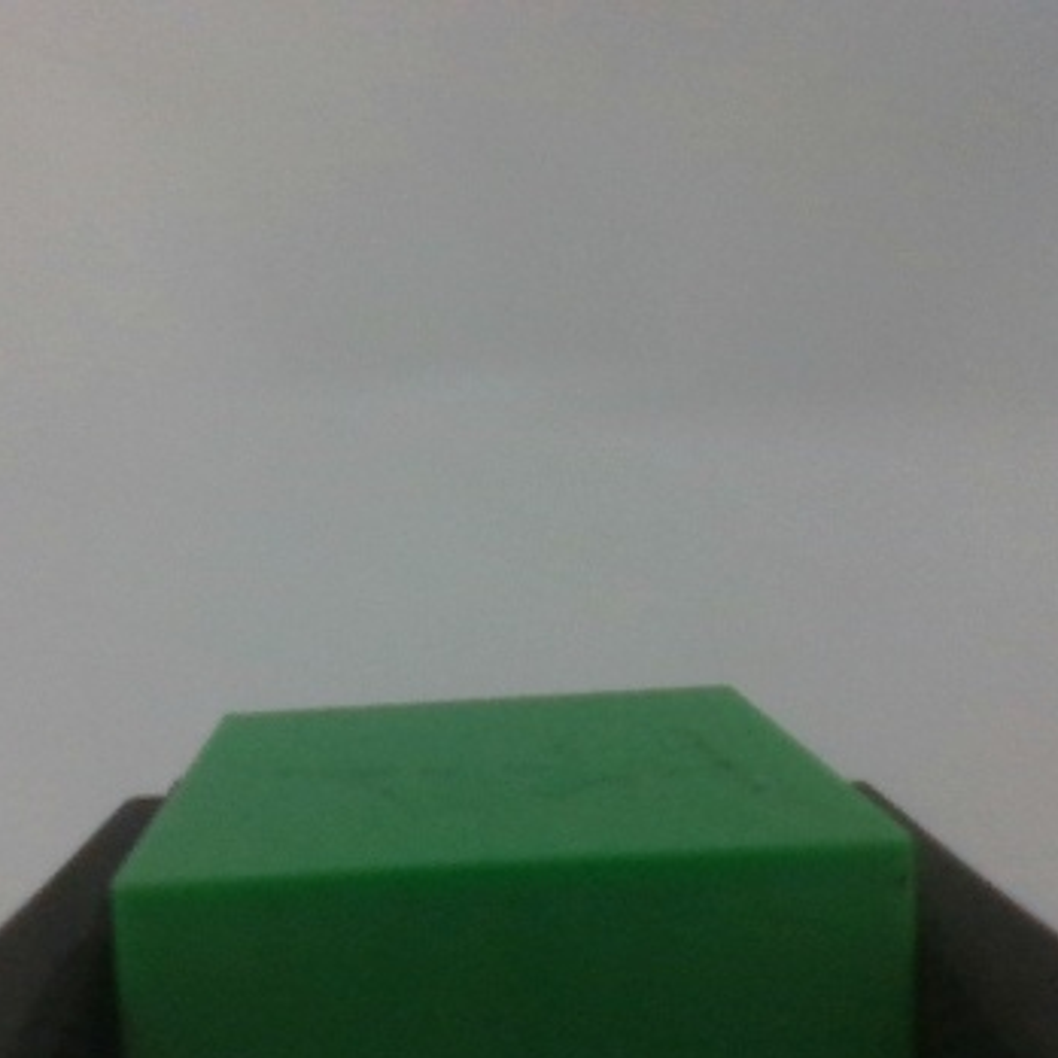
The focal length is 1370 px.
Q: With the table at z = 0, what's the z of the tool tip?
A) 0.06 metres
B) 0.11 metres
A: B
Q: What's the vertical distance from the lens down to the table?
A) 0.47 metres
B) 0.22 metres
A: B
